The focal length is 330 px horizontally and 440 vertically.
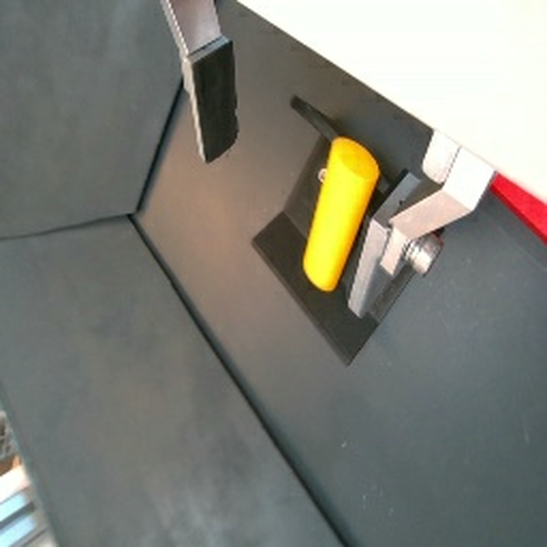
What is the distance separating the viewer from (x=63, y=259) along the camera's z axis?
423 millimetres

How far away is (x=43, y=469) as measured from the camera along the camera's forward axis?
0.34m

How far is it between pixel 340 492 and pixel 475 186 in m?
0.30

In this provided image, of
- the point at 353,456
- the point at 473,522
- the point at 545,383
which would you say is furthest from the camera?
the point at 353,456

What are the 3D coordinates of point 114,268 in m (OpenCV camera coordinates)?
(-0.193, -0.005, 0.419)

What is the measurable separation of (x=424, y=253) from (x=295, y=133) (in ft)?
0.76

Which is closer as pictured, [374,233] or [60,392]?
[374,233]

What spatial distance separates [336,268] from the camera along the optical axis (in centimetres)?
26.9

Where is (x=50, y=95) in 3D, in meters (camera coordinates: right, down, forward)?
(-0.242, -0.149, 0.368)

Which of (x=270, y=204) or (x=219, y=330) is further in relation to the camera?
(x=219, y=330)

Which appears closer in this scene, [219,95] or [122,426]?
[219,95]

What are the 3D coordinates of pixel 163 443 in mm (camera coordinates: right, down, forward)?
(-109, 134, 349)

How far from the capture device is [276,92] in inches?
12.72

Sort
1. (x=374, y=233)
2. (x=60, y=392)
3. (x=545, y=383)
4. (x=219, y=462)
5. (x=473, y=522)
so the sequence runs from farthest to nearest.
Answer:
(x=60, y=392), (x=219, y=462), (x=473, y=522), (x=545, y=383), (x=374, y=233)

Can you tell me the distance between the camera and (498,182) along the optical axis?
0.20 m

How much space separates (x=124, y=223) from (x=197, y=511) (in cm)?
28.0

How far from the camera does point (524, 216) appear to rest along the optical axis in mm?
199

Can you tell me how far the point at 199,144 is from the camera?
15.8 cm

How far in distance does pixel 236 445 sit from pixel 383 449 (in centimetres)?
14.6

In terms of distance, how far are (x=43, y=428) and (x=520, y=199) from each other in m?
0.45

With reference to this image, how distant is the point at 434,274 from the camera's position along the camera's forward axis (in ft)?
0.87

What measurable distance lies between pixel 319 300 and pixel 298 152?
109mm

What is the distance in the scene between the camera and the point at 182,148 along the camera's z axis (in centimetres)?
39.1
